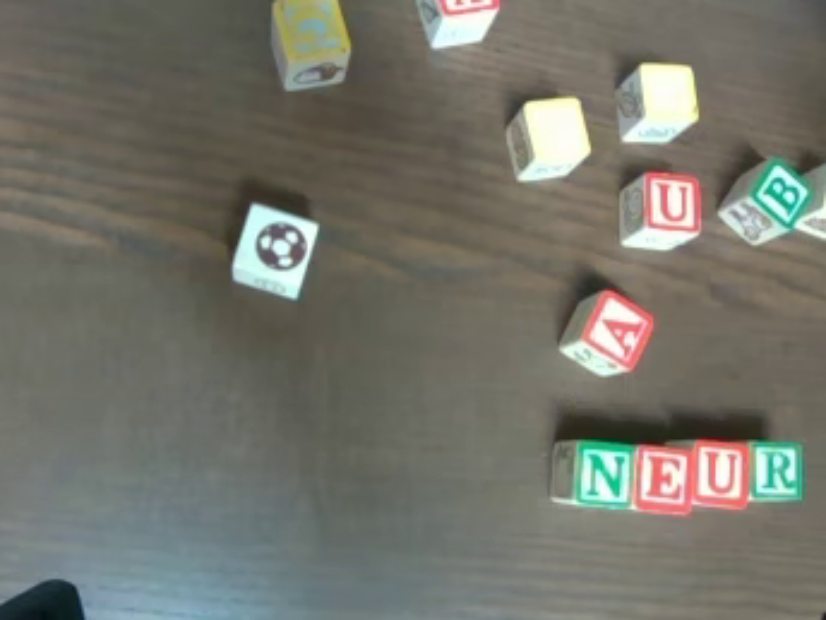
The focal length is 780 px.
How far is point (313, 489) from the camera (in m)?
0.35
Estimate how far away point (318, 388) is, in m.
0.36
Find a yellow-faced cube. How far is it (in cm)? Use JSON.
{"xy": [310, 39], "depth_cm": 35.4}
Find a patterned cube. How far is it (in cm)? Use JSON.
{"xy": [663, 195], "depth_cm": 38.7}
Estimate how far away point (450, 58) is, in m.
0.40
